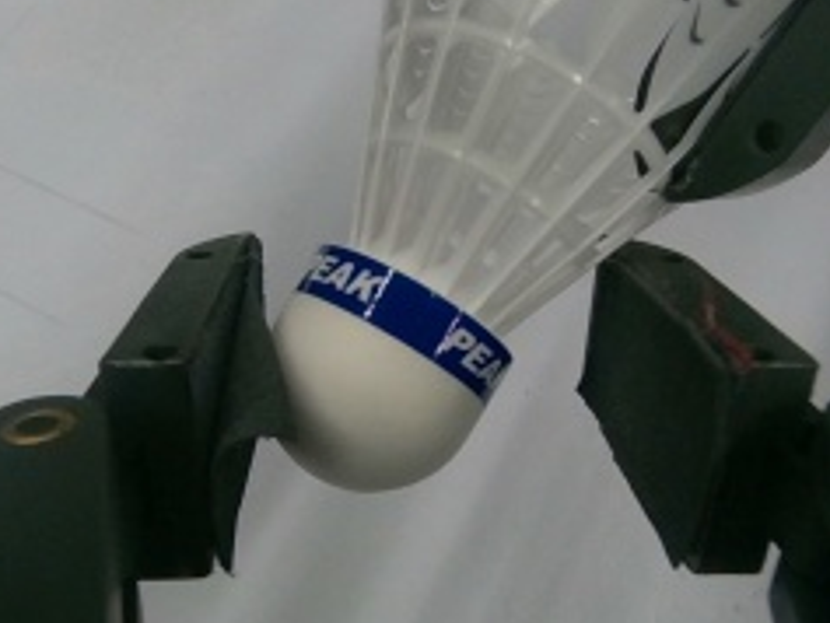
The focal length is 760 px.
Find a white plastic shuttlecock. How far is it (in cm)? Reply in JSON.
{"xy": [576, 33], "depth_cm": 7.1}
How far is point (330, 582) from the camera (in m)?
0.17
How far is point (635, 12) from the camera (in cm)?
6.9
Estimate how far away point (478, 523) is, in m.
0.17
